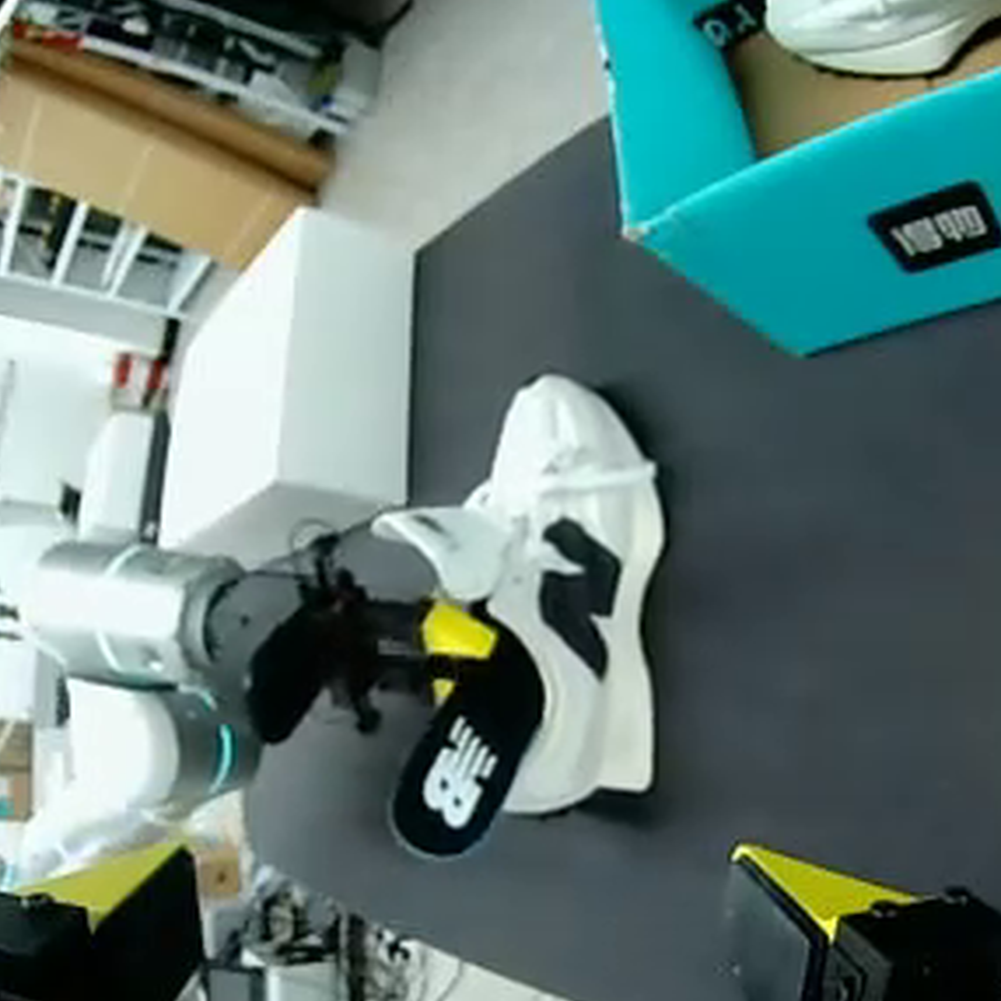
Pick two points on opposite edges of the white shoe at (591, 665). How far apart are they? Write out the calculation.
Physical size: about 23.4 cm
Edges: (496, 457), (647, 785)
Size in the image = sqrt((647 - 496)^2 + (785 - 457)^2) = 361 px
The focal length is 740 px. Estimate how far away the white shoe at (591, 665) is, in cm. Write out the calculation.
Depth = focal length * physical size / size in the image = 740 * 23.4 / 361 = 48.0 cm
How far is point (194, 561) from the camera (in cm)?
49.8
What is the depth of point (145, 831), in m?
0.491
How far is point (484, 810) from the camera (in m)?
0.367
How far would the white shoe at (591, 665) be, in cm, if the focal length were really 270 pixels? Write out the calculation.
Depth = focal length * physical size / size in the image = 270 * 23.4 / 361 = 17.5 cm
